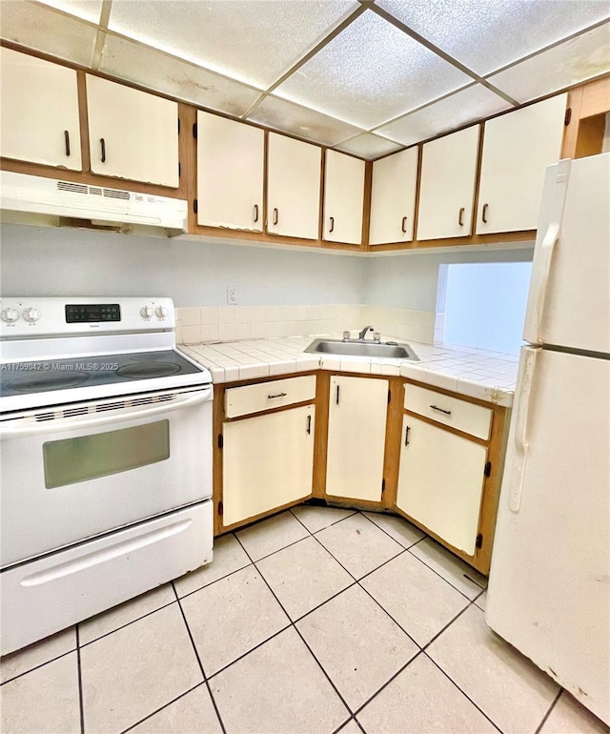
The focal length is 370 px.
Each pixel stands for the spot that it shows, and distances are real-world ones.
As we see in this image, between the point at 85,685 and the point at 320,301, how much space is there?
2.22m

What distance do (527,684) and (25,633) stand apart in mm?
1678

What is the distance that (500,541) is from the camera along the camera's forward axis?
4.18 feet

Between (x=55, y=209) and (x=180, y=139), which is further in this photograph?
(x=180, y=139)

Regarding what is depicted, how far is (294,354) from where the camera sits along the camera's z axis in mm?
1946

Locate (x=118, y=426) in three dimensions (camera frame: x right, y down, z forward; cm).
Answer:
(-66, 21, 131)

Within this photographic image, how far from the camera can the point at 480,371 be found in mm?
1694

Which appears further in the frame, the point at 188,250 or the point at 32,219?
the point at 188,250

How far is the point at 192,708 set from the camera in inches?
44.2

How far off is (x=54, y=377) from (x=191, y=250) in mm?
1037

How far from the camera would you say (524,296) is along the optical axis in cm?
200

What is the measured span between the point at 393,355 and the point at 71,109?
1.91m

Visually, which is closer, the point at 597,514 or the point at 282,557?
the point at 597,514

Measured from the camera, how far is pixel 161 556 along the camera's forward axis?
1.50 metres

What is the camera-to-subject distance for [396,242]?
7.29 feet

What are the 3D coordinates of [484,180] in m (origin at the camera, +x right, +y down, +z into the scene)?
(0.85, -0.88, 1.76)

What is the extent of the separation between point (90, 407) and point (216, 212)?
1.10 meters

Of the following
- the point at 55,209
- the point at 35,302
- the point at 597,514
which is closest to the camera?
the point at 597,514

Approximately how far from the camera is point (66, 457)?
1247 millimetres

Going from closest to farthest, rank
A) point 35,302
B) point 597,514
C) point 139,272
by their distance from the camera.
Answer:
1. point 597,514
2. point 35,302
3. point 139,272

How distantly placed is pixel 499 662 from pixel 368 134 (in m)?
2.40

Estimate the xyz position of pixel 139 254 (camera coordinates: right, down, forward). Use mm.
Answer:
(-861, -588, 1933)

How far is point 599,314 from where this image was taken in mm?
970
